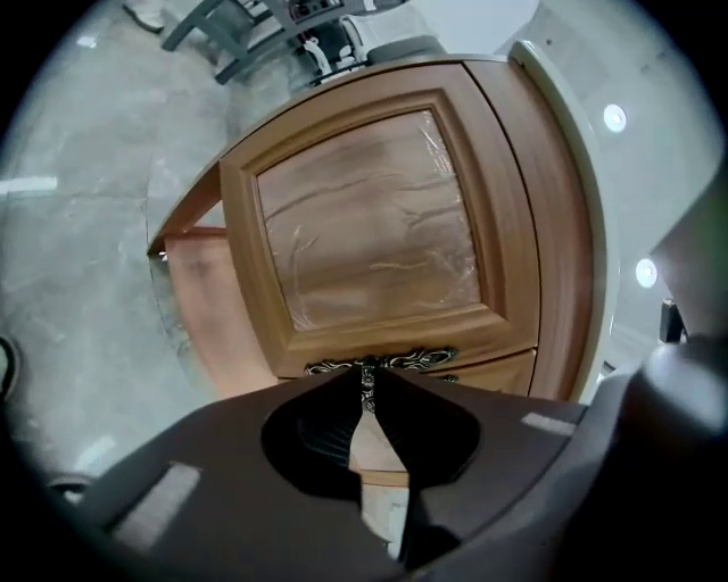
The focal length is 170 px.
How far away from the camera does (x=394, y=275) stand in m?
0.138

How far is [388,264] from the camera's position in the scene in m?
0.137

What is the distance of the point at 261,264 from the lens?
0.513 feet

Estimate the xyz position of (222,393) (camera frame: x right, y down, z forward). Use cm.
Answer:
(-36.7, 27.2, 32.5)

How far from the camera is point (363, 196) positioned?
0.440 ft

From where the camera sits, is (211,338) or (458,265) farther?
(211,338)

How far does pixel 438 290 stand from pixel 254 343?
54.9cm

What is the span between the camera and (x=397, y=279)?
13.8cm

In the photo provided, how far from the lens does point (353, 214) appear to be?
13.7 centimetres

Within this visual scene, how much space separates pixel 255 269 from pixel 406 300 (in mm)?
149

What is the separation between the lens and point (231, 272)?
419mm

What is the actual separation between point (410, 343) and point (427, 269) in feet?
0.206

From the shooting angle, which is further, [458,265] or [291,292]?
[291,292]

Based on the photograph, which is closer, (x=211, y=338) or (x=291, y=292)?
(x=291, y=292)

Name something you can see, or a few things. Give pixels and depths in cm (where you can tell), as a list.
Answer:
- ornate handle (421,359)
- cabinet door (364,227): 13.7 cm

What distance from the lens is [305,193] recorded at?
0.467 ft

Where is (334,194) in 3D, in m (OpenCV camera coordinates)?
(-0.027, -0.081, 0.138)

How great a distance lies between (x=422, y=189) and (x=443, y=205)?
21 millimetres
